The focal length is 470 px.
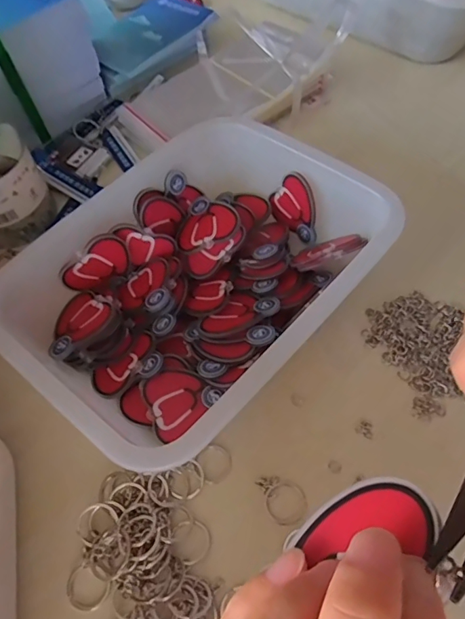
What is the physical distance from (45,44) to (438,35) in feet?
1.200

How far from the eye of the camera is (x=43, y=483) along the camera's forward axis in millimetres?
299

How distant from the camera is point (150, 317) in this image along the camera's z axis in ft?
1.099

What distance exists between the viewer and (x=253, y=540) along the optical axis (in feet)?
0.878

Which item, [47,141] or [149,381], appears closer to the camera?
[149,381]

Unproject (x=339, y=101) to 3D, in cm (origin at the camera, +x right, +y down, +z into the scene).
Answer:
(10.7, -20.6, 47.9)

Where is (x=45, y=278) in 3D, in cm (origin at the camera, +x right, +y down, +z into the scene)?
(-13.1, -2.1, 33.5)

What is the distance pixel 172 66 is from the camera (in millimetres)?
507

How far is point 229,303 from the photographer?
1.103 feet

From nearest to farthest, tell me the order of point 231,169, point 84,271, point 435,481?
point 435,481 → point 84,271 → point 231,169

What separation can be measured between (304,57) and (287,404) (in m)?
0.348

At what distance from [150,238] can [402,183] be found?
0.236 m

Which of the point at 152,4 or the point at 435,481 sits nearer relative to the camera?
the point at 435,481

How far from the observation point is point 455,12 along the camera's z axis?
1.417 ft

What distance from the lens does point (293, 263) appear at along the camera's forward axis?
34.0 cm

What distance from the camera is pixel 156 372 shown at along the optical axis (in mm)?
308

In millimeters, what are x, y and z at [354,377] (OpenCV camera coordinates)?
(85, 47, 319)

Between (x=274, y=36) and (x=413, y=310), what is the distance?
33.2 cm

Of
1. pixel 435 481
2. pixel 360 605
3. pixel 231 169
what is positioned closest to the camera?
pixel 360 605

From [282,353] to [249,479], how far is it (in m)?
0.084

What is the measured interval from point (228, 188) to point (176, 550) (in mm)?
281

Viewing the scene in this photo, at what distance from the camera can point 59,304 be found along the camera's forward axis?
1.123ft
